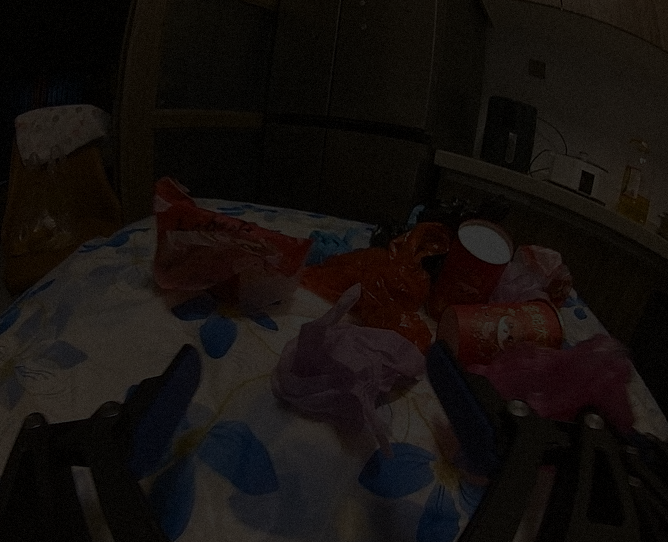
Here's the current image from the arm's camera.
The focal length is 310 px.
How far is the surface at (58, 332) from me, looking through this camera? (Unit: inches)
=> 6.1 in.
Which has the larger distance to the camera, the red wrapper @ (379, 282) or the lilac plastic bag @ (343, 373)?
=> The red wrapper.
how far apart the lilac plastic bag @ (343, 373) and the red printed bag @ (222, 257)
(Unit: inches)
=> 4.8 in.
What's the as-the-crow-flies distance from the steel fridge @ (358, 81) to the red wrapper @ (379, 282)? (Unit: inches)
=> 34.9 in.
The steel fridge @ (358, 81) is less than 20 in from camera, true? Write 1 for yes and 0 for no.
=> 0
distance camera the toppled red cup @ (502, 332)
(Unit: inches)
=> 7.1 in.
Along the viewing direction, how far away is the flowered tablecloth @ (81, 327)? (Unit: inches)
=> 6.6 in.
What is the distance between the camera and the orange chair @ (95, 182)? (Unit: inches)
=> 32.6 in.
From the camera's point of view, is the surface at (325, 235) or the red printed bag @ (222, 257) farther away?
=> The surface at (325, 235).
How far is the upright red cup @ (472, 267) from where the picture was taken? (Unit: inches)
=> 9.1 in.
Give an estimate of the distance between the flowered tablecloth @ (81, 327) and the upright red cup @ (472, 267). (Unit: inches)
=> 12.1 in.
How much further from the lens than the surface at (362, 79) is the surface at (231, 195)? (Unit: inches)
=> 16.8 in.
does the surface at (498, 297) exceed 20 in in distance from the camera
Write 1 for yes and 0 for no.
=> 0
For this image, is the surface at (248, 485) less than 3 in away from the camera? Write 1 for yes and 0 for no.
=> 0
